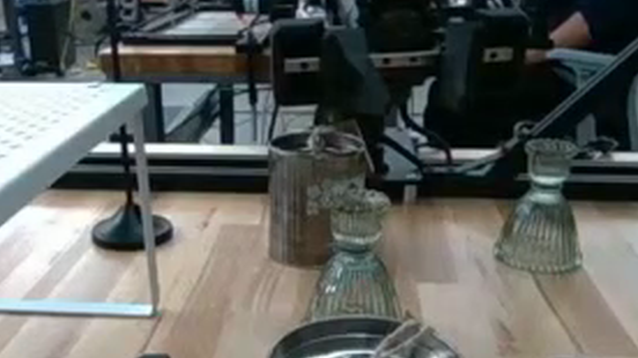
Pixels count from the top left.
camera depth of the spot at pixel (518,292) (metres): 0.510
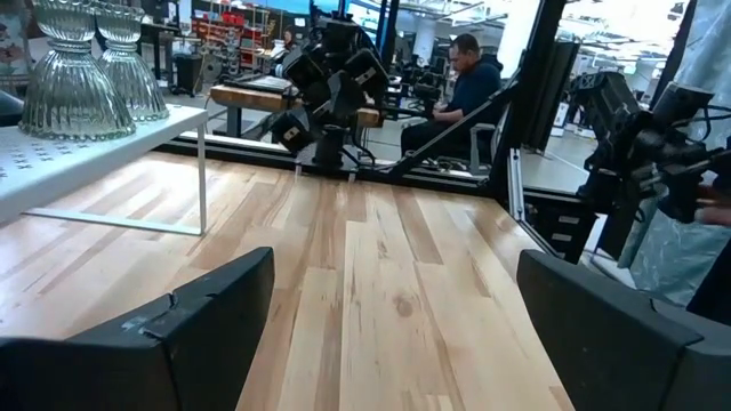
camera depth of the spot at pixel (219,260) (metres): 0.419
